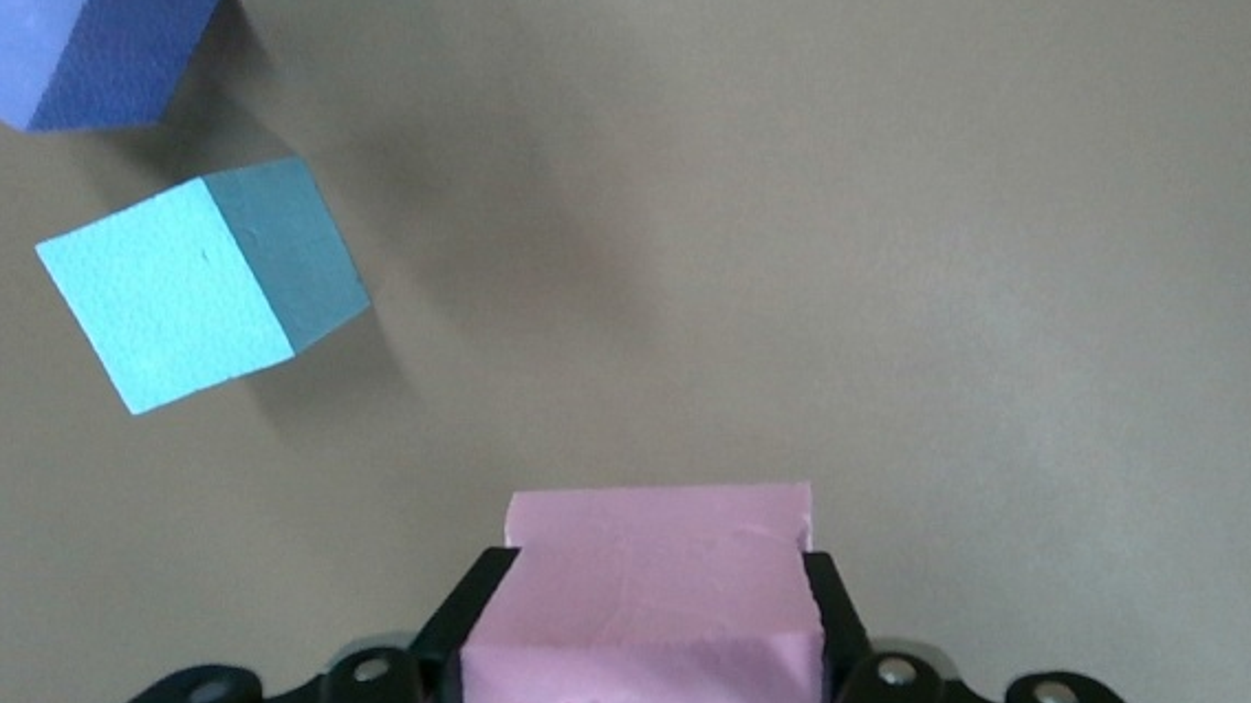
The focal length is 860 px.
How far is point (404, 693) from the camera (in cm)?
10.9
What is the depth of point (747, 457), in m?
0.333
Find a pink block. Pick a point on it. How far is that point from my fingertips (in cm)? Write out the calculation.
Where the fingertips would meet: at (656, 623), depth ~ 16.4 cm
Pink block: at (644, 646), depth ~ 12.6 cm
Forward = object depth - fingertip depth = 12.6 - 16.4 = -3.8 cm
Right of the fingertips ~ 0.1 cm
Down from the fingertips ~ -1.1 cm
Distance = sqrt(forward**2 + right**2 + down**2) = sqrt((-3.8)**2 + 0.1**2 + (-1.1)**2) = 4.0 cm
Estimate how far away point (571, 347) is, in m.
0.324
